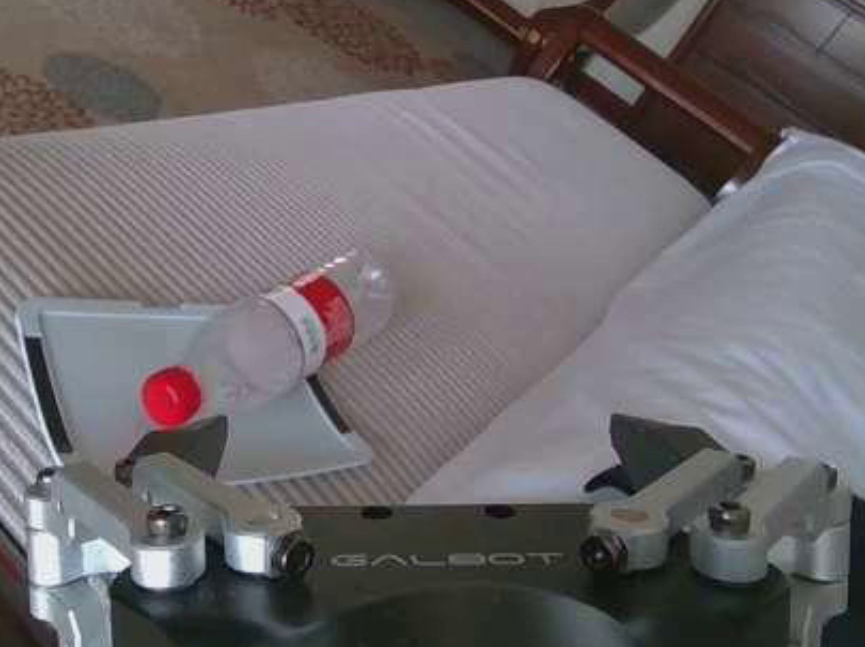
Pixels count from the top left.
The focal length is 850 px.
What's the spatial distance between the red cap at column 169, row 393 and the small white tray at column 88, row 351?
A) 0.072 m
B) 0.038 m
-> A
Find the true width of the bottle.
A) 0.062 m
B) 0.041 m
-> A
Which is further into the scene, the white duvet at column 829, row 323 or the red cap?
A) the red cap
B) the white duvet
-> B
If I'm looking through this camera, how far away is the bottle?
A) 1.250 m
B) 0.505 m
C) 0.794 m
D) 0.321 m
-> B
